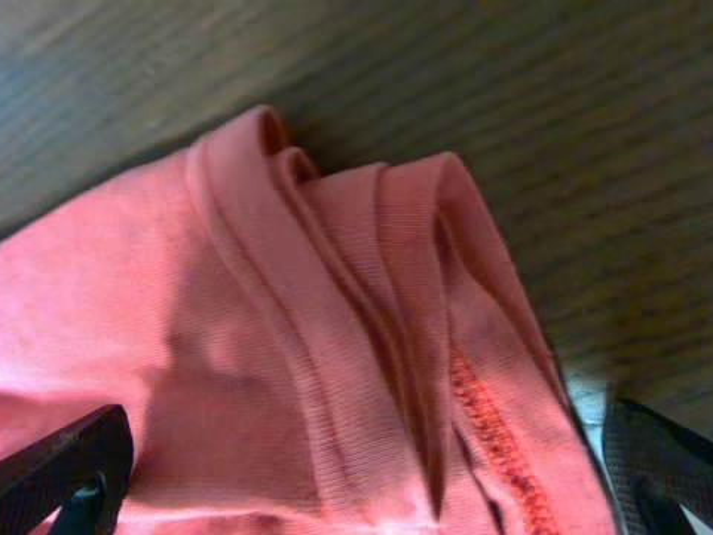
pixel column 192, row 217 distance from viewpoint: 10cm
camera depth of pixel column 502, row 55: 9cm
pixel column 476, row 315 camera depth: 9cm
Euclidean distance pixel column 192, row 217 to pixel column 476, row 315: 6cm
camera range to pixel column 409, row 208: 9cm
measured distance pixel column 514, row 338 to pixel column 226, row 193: 6cm
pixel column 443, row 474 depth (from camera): 10cm
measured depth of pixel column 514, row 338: 9cm
